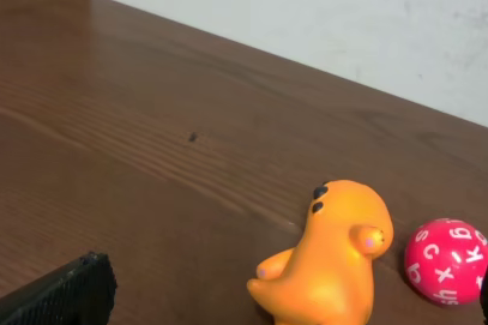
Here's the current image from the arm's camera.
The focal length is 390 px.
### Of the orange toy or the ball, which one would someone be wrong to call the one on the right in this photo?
The orange toy.

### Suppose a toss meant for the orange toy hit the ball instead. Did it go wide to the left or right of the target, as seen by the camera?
Right.

